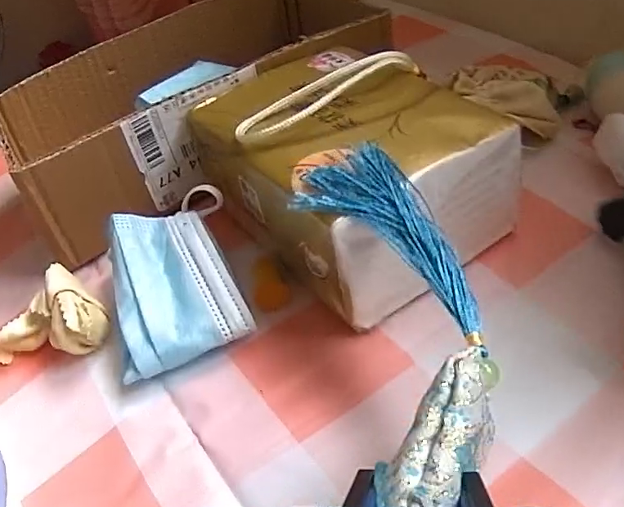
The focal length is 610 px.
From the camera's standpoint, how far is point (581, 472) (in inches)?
7.08

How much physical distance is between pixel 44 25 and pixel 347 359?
1.215 meters

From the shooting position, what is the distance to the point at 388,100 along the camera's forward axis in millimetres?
261

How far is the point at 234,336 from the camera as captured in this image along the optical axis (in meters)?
0.245

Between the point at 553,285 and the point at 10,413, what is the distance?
0.253 metres

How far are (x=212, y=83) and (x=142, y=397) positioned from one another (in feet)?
0.513

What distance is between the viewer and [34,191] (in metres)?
0.277

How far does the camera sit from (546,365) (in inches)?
8.48

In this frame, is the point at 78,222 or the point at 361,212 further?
the point at 78,222

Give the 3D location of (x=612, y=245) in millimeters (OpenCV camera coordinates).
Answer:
(136, -6, 255)

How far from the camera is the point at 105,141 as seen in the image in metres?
0.285

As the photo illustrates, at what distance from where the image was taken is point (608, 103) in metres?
0.306

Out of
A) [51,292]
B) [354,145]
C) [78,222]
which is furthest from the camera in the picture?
[78,222]

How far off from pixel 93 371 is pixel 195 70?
211 millimetres

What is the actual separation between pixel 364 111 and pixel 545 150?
0.122 m

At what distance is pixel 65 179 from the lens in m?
0.282

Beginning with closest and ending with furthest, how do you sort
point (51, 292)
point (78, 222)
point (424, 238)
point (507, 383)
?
1. point (424, 238)
2. point (507, 383)
3. point (51, 292)
4. point (78, 222)

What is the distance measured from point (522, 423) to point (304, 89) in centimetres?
16.9

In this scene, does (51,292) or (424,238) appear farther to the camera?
(51,292)

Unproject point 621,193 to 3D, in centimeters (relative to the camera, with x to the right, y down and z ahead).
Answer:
(15.5, -3.5, 28.1)

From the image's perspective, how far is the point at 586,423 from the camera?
193mm

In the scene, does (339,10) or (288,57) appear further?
(339,10)

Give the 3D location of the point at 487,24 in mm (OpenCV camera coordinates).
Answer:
(133, -189, 456)
